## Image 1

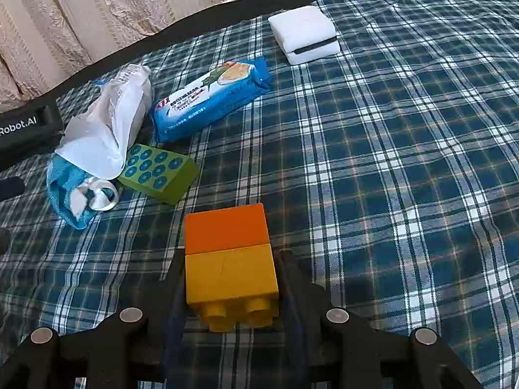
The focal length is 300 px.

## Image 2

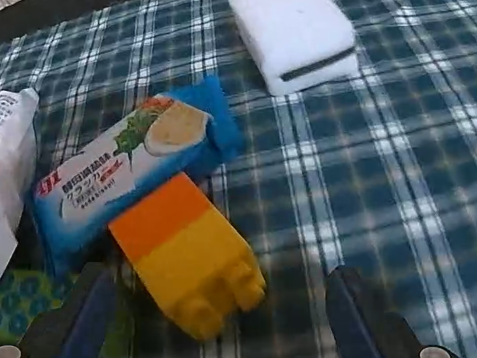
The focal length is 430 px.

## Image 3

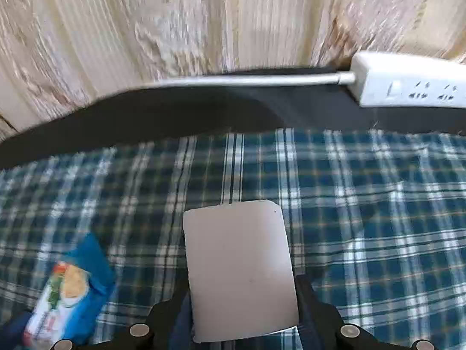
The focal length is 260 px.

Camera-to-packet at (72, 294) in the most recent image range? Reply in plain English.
Relative to the camera, the packet at (72, 294) in the most recent image sits at a depth of 13 centimeters.
